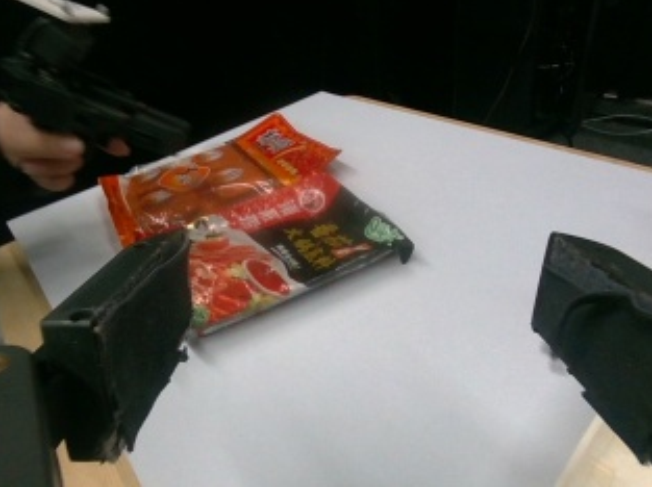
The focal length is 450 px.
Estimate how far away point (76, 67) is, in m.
0.37
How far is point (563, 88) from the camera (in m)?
1.68
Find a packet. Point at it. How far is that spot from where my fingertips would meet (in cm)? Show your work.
Where the fingertips would meet: pixel (353, 263), depth ≈ 11.2 cm
Packet: pixel (161, 196), depth ≈ 49.1 cm
Ahead = object depth - fingertip depth = 49.1 - 11.2 = 37.9 cm
Right of the fingertips ≈ -17.8 cm
Down from the fingertips ≈ -5.0 cm
Straight-line distance = √(ahead² + right² + down²) = √(37.9² + (-17.8)² + (-5.0)²) = 42.2 cm
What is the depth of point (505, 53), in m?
1.47
